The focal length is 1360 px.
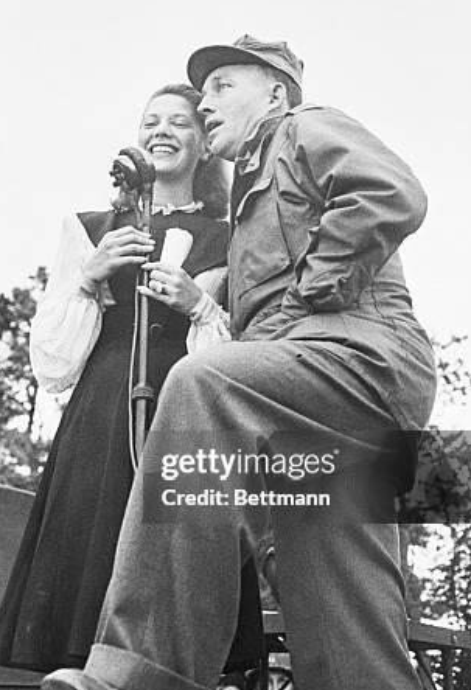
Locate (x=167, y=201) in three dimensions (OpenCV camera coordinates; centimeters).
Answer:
(-20, -42, 394)

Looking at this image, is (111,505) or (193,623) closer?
(193,623)

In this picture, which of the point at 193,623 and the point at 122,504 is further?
the point at 122,504

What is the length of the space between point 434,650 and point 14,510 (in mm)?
1377

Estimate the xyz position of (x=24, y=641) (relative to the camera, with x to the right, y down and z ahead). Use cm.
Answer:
(-57, 80, 370)

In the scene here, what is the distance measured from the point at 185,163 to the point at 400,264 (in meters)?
0.78

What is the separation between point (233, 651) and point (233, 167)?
4.45ft

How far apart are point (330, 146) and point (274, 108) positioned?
28 cm

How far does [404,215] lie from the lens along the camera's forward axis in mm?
3507

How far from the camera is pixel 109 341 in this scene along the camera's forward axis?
388 cm

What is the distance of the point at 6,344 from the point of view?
13.6ft

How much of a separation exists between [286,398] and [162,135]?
3.44ft

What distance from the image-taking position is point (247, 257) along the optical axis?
3.69 m

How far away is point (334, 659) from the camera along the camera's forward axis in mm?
3160

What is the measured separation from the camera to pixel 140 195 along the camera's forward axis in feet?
12.9

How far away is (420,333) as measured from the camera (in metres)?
3.47

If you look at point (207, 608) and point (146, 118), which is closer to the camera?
point (207, 608)

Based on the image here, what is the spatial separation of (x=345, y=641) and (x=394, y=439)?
1.64 ft

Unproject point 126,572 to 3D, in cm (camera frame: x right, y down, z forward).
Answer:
(-24, 50, 301)

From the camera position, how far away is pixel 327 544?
3218mm

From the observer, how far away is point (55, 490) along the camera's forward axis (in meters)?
3.88
